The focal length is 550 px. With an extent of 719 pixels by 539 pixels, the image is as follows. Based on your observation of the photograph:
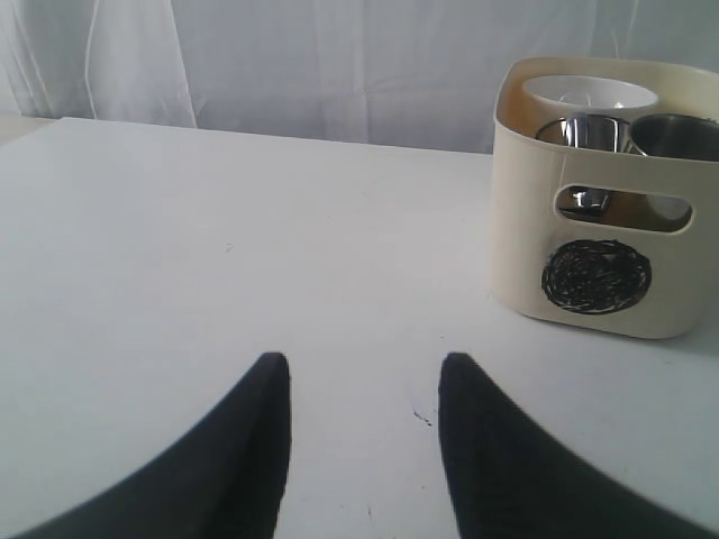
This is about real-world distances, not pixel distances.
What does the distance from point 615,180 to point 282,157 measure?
1.530ft

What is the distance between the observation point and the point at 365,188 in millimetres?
667

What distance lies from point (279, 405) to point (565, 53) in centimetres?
75.7

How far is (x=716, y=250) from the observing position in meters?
0.40

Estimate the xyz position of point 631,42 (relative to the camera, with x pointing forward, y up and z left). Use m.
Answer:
(0.721, 0.261, -0.354)

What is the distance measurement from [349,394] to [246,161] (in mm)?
443

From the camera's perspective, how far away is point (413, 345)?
42.6 cm

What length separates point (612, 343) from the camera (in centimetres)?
43.2

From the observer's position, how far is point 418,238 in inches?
22.33

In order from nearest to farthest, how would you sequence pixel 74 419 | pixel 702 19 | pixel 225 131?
pixel 74 419
pixel 702 19
pixel 225 131

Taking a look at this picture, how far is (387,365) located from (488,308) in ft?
0.37

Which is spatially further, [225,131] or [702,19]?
[225,131]

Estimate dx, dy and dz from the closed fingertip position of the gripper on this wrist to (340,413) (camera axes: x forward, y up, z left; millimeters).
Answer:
(244, -79, 12)

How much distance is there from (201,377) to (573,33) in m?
0.64

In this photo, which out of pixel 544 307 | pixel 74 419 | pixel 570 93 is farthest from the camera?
pixel 570 93

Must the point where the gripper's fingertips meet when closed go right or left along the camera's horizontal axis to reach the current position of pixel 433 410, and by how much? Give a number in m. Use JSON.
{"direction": "right", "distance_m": 0.042}

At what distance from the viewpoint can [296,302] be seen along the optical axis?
47.5 cm

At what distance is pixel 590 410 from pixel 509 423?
319 mm

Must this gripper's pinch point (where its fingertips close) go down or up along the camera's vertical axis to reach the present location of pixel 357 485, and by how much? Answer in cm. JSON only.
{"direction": "down", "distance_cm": 10.5}

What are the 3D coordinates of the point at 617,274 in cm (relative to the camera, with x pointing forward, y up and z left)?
(40.9, -2.2, -19.1)

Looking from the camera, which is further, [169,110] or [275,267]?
[169,110]

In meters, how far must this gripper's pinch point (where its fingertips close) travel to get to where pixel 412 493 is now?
0.22

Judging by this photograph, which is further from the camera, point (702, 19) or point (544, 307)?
point (702, 19)

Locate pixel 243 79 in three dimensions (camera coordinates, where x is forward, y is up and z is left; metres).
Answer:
(0.831, 0.248, 0.171)

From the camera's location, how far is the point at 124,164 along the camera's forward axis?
0.72 m

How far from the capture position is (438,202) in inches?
24.92

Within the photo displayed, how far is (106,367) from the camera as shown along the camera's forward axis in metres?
0.40
